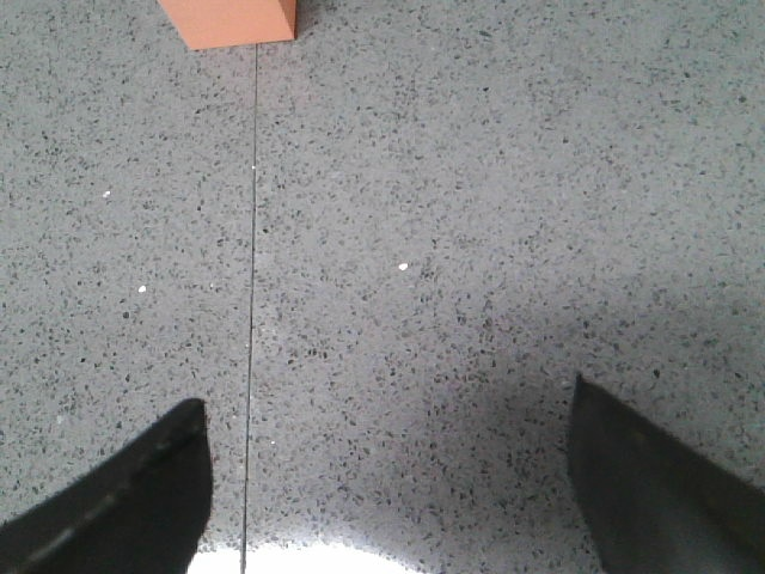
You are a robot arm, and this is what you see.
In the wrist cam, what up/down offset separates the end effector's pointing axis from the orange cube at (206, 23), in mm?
up by 84
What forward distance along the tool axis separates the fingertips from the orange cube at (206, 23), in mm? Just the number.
240
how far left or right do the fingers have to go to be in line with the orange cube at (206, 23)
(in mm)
left by 96
